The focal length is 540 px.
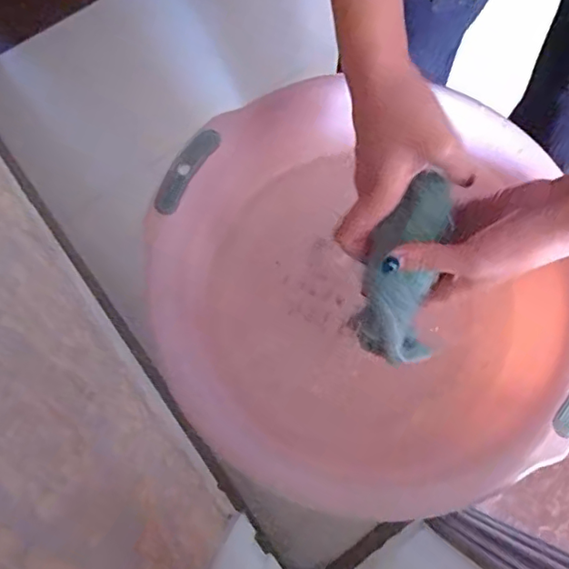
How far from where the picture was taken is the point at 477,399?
0.49m

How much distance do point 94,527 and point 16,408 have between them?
0.10 m

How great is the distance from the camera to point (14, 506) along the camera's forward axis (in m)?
0.31

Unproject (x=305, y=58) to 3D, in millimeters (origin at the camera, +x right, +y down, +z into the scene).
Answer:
(56, -593, 1404)

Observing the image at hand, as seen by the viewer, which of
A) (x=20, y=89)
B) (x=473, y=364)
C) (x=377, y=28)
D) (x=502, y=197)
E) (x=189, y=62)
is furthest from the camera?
(x=189, y=62)

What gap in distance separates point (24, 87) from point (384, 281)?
3.480 ft

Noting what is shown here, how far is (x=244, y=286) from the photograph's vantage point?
529 mm

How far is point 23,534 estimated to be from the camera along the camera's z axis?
29.7 cm

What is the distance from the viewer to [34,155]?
1.12 meters

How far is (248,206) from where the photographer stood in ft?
1.74

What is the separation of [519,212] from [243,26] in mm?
1208

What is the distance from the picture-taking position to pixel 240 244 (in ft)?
1.74

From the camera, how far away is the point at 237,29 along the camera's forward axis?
1346mm

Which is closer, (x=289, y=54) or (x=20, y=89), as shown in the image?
(x=20, y=89)

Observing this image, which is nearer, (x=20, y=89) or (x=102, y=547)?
(x=102, y=547)

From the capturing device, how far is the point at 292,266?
21.28 inches

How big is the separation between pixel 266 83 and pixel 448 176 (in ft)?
3.77

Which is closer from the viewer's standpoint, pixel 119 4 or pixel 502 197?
pixel 502 197

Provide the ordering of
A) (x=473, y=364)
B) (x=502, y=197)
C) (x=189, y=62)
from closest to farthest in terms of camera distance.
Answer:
1. (x=502, y=197)
2. (x=473, y=364)
3. (x=189, y=62)

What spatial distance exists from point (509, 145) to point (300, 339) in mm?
260

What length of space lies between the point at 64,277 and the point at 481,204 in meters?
0.69

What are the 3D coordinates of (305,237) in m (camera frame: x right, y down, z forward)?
(0.022, -0.048, 0.544)

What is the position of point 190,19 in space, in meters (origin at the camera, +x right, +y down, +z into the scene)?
(-0.228, -0.643, 1.298)
